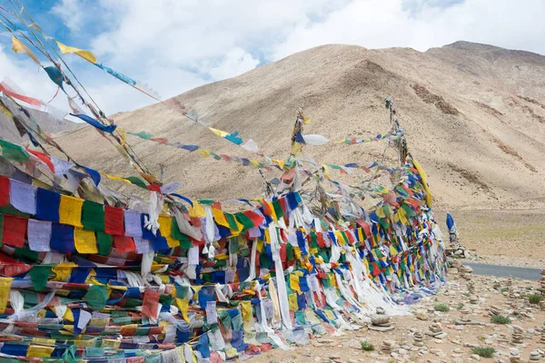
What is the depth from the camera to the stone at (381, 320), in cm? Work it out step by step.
Edges: (370, 319), (390, 320)
True size parallel to the image plane ≈ 28.5 cm
Size in the image = sqrt((390 - 370)^2 + (320 - 319)^2) = 20 px
Focal length ≈ 480 px
Depth = focal length * true size / size in the image = 480 * 28.5 / 20 = 684.0 cm
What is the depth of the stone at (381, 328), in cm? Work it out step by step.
Edges: (367, 326), (394, 328)
True size parallel to the image plane ≈ 39.2 cm
Size in the image = sqrt((394 - 367)^2 + (328 - 326)^2) = 27 px
Depth = focal length * true size / size in the image = 480 * 39.2 / 27 = 696.9 cm
